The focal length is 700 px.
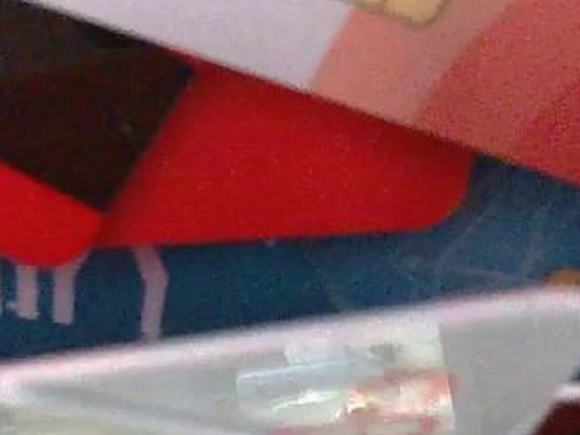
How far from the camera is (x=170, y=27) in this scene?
0.123 ft

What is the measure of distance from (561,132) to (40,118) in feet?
0.101

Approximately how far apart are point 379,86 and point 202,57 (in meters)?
0.010

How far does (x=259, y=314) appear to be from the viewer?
0.048 meters

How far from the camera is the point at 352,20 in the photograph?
3.9 centimetres

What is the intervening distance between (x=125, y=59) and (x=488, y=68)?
20 mm

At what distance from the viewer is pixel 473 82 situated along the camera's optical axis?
4.1cm

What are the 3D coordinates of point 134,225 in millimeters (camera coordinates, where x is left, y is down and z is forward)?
(10, 1, 44)

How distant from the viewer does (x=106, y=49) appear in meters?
0.038

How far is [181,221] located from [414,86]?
0.016 metres

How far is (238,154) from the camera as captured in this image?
0.138ft

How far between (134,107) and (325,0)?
0.012m

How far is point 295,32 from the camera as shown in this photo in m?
0.038

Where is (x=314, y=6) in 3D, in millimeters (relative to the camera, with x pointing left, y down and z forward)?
(-1, -11, 38)

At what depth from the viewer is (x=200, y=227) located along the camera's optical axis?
0.146 ft

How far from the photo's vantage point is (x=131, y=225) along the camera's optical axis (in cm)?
4.4

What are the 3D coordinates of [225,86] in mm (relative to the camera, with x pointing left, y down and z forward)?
(4, -7, 40)

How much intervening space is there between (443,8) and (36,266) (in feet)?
0.094
